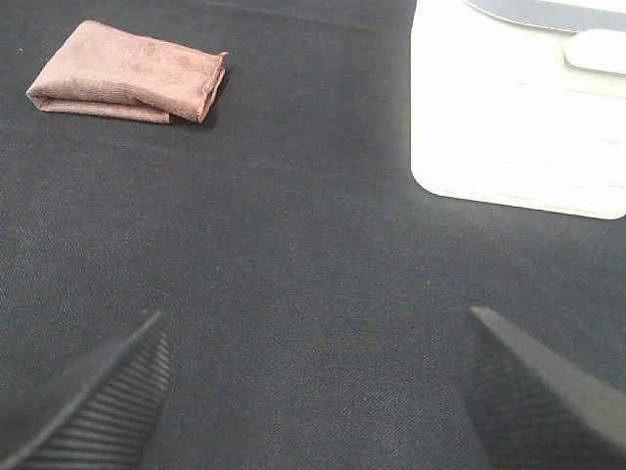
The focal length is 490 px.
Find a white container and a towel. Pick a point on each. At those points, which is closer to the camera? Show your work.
White container: pixel (517, 107), depth ≈ 34.1 cm
Towel: pixel (127, 73), depth ≈ 43.4 cm
Depths: 34.1 < 43.4
Answer: white container
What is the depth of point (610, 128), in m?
0.34
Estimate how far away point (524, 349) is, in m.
0.10
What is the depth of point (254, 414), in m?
0.31
